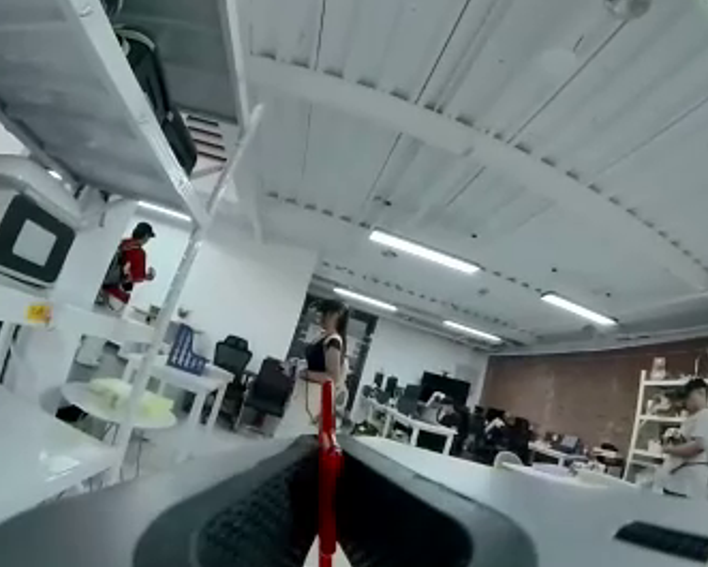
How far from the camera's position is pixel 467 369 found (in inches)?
206.42

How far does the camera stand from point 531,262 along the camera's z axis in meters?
3.76

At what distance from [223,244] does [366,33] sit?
3.79m

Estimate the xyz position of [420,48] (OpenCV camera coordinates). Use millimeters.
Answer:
(434, -1427, 1705)

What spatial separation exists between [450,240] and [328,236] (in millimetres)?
1742

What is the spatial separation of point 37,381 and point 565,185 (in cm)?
339.6

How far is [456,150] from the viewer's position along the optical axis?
2.17 meters

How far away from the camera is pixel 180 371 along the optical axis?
1943 mm

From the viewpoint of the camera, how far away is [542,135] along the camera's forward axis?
206.0 centimetres

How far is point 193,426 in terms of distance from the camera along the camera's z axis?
1.76 m

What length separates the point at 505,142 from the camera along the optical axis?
2.22m

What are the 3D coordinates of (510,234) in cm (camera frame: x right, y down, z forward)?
(169.7, -52.3, 335.6)

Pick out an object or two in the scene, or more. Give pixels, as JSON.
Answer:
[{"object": "stick", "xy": [326, 529]}]

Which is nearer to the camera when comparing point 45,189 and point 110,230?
point 45,189

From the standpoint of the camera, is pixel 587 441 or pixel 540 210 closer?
pixel 540 210

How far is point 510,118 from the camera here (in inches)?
79.34

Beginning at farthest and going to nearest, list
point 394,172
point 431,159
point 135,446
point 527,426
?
point 527,426 → point 394,172 → point 431,159 → point 135,446

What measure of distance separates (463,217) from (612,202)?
1434mm
